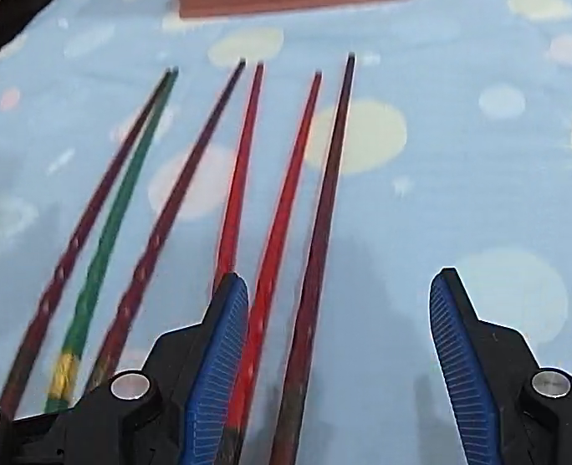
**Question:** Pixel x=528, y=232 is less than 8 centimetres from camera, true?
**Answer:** no

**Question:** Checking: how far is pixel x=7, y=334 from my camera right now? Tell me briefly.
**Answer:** Around 21.4 centimetres.

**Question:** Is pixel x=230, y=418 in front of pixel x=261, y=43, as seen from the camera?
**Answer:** yes

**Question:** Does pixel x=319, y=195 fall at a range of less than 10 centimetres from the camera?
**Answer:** no

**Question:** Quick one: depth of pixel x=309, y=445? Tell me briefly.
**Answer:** It's about 16.2 centimetres away.

